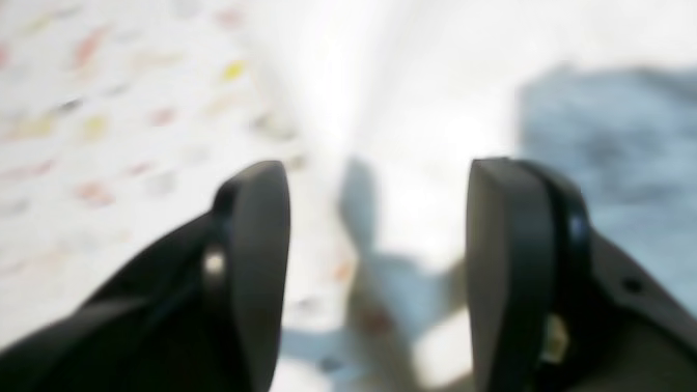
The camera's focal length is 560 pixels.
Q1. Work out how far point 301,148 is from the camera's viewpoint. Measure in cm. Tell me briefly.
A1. I'd say 18.5 cm.

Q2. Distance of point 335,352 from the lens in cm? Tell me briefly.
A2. Roughly 17.4 cm.

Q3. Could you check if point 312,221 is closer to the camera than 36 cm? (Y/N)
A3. Y

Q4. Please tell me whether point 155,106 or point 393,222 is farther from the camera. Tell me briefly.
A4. It would be point 155,106.

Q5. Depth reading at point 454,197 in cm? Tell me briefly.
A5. Approximately 15.2 cm.

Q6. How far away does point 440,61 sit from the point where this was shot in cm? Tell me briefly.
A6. 15.7 cm from the camera.

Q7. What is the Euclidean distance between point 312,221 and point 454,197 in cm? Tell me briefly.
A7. 5.1 cm

